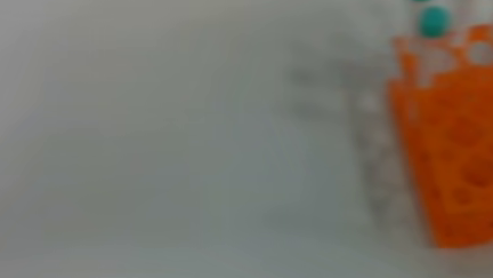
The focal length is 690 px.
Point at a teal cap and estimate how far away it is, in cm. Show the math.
Location: (435, 17)
Endpoints: (434, 7), (434, 38)
Apparent size = 38 - 7 = 31 px
Real size ≈ 2.0 cm
Depth = focal length × real size / apparent size = 690 × 2.0 / 31 = 44.5 cm
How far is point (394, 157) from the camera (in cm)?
55.8
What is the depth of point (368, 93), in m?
0.594
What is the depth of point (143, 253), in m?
0.504
